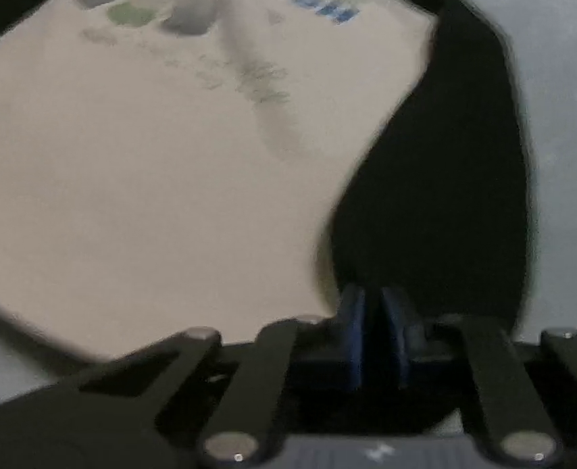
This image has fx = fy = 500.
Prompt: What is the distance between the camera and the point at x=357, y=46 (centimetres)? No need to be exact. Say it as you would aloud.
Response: thirty-two centimetres

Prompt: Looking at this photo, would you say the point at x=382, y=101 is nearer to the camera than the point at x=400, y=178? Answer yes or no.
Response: no

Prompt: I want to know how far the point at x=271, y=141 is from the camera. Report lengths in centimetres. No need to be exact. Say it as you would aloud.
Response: twenty-five centimetres

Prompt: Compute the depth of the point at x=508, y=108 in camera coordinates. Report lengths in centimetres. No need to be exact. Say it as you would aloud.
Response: twenty-nine centimetres

